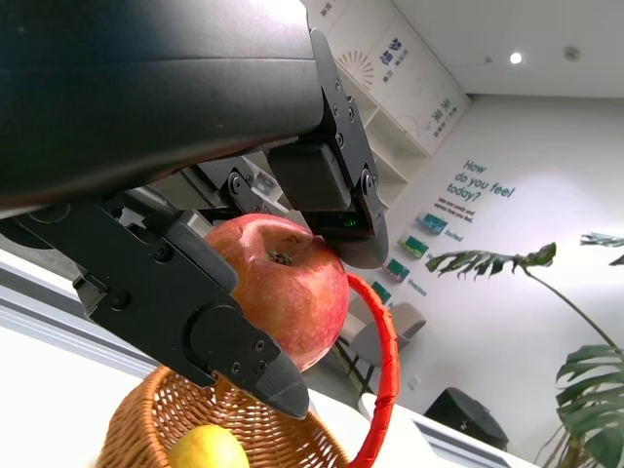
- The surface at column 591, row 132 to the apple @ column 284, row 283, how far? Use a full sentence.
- The direct distance between the surface at column 591, row 132 and the apple @ column 284, row 283 works out to 3.46m.
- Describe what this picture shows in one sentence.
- A black robotic gripper holds a red apple above a wicker basket with a yellow fruit in it.
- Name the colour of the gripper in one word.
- Black
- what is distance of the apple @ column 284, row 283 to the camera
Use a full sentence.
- The range from the camera to the apple @ column 284, row 283 is 0.12m.
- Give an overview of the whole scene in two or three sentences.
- A black gripper grasps a reddish apple over a woven basket that has a yellow fruit inside and a red-wrapped handle. Behind it is a tilted view of a bright room with white walls, shelves, a chair and a large-leaved plant. Text on the wall asks how you feel today.
